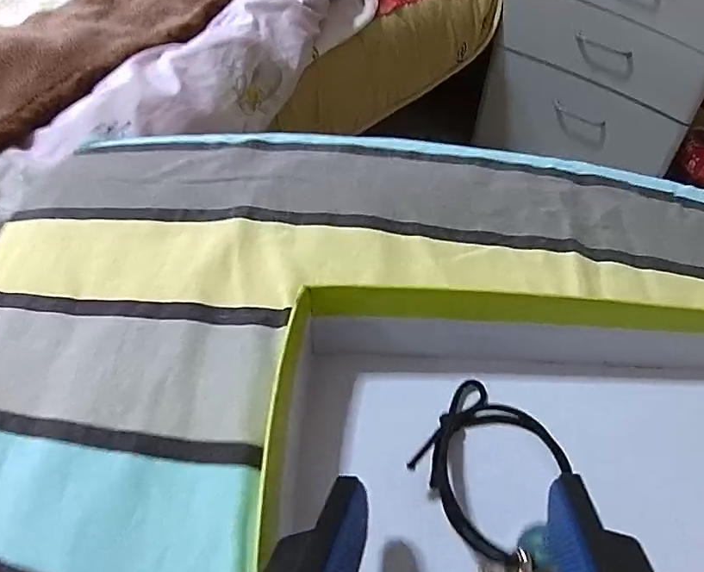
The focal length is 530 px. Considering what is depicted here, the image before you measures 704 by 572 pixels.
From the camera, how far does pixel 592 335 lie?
0.524 ft

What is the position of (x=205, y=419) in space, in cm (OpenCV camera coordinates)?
(-4.7, 4.0, 16.0)

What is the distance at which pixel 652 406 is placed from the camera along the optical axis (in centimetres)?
16.0

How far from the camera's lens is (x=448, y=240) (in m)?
0.212

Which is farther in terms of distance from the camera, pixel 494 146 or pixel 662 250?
pixel 494 146

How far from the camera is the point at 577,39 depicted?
0.780m

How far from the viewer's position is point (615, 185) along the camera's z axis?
0.792ft

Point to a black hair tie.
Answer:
(532,428)

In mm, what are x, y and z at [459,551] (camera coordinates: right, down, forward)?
(28, 73, 131)

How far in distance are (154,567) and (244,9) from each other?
0.503 meters

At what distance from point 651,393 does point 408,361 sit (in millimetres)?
88

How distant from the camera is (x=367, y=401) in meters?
0.162

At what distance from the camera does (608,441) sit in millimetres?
151

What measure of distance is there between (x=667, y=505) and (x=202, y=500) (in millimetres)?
145

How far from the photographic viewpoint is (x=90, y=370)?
17.2 cm

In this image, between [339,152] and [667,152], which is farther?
[667,152]

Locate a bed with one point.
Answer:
(31,18)

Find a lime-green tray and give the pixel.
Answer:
(283, 414)

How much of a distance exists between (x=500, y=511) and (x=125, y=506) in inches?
4.45

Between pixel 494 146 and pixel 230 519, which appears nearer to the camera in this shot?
pixel 230 519
